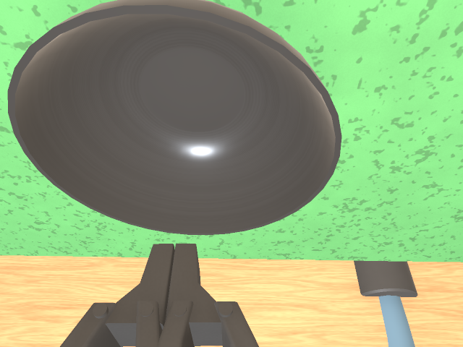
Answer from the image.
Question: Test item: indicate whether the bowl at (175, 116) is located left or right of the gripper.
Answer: Left

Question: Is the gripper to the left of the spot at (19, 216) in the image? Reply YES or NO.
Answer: NO

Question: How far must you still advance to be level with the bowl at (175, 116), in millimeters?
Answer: ~121 mm

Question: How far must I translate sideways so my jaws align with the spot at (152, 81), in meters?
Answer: 0.027 m to the left

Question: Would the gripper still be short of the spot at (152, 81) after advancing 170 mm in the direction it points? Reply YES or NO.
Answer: NO

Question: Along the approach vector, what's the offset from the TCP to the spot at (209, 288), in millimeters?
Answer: ~163 mm

